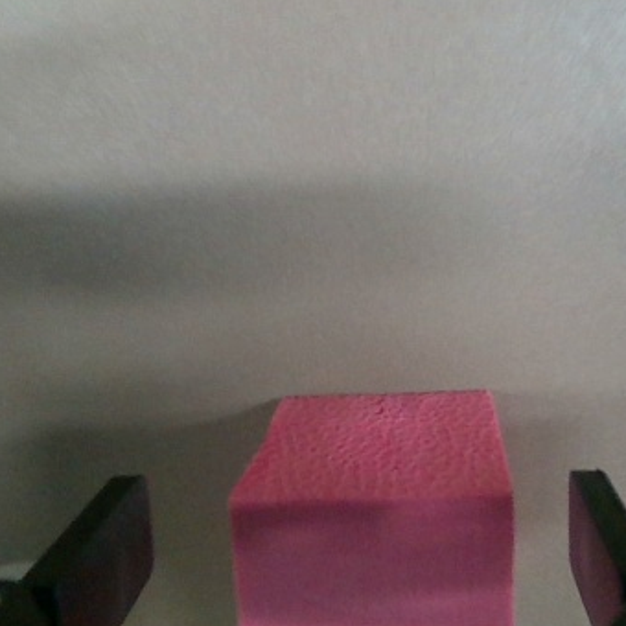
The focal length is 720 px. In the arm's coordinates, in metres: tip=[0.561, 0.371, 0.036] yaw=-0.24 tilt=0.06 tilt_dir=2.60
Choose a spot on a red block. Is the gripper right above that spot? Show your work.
Red block: pixel (374, 523)
Where the gripper would land: (362, 481)
Gap right in the picture: about 0.005 m
Gap up in the picture: about 0.002 m
Picture right, in the arm's axes = (cos(yaw), sin(yaw)) = (cos(-0.24), sin(-0.24)) = (0.971, -0.238)
Picture up, in the arm's axes = (-sin(yaw), cos(yaw)) = (0.238, 0.971)
Move = gap right * picture right + gap up * picture up = 0.005 * (0.971, -0.238) + 0.002 * (0.238, 0.971) = (0.005, 0.001) m
Goal = tip + move = (0.561, 0.371) + (0.005, 0.001) = (0.566, 0.372) m
Length of the move = sqrt(0.005^2 + 0.001^2) = 0.005 m
Lined up (within 0.02 m)? 0.005 < 0.02, so yes
